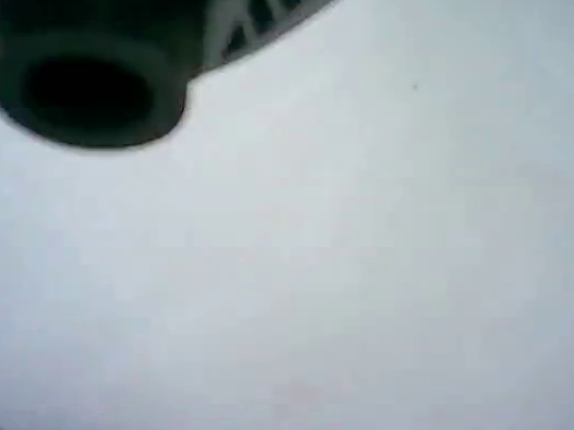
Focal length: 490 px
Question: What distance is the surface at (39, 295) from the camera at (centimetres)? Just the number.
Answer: 24.1

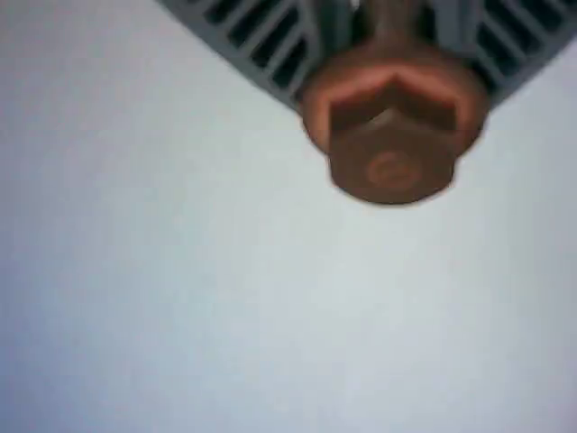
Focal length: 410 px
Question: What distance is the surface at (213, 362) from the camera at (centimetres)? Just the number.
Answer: 29.1

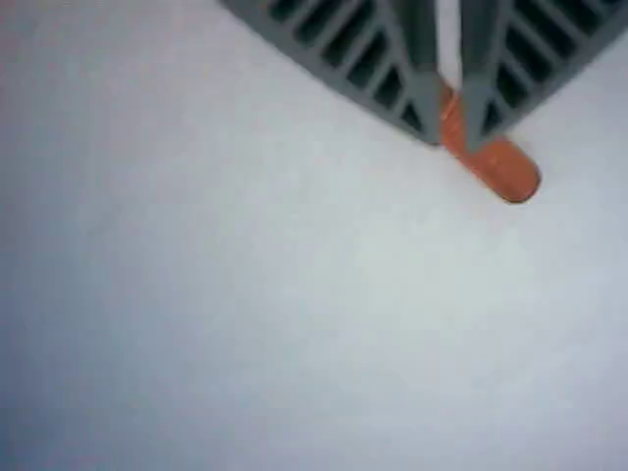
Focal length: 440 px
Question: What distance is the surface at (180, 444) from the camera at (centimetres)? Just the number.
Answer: 16.1

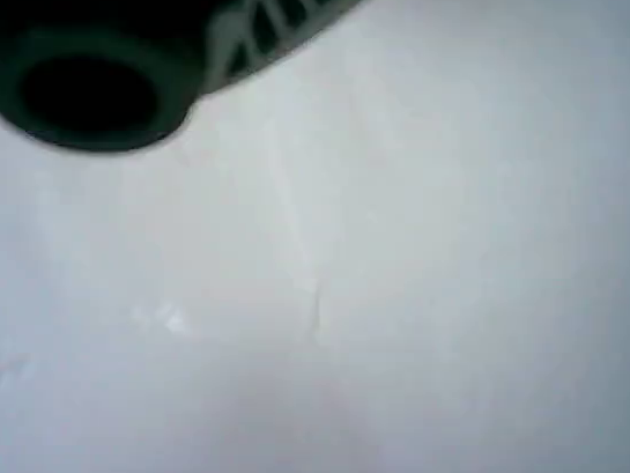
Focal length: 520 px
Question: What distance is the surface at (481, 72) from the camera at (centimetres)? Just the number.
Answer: 19.9

